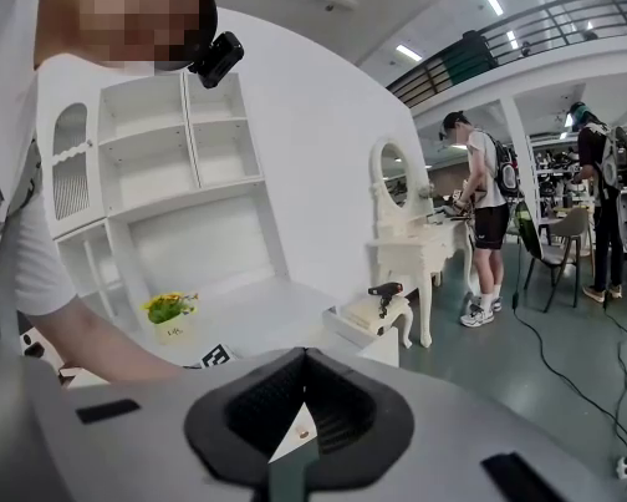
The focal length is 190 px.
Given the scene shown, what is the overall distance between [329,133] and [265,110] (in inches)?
18.60

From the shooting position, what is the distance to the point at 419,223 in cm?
156.0

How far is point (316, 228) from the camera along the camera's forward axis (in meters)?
1.214

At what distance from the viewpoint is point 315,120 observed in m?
1.181

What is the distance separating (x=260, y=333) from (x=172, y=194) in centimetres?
63.5

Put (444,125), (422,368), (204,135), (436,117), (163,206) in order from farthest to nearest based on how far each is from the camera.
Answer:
(436,117) → (444,125) → (422,368) → (204,135) → (163,206)

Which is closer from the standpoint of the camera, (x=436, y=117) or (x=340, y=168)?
(x=340, y=168)

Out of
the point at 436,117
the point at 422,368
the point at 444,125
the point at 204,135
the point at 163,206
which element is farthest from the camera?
the point at 436,117

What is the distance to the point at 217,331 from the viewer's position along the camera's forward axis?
56.7cm

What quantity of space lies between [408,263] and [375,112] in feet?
4.568

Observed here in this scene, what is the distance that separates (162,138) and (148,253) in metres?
0.564

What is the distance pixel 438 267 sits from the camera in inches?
45.27

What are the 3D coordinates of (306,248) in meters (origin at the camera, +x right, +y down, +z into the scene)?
(-0.043, -0.016, 1.183)

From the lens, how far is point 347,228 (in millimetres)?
1345

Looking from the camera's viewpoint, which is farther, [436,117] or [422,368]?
[436,117]

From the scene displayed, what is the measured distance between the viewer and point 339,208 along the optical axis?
130.1 centimetres

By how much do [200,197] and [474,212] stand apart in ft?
5.614

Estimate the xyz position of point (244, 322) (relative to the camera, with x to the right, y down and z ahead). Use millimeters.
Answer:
(-241, 247, 605)

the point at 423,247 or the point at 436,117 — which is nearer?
the point at 423,247

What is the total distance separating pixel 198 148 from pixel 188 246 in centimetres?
53.6

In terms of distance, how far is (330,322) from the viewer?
62.0 centimetres

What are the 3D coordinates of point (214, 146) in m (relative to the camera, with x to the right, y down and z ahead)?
(-0.550, -0.592, 0.907)

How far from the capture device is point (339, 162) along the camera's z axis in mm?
1290
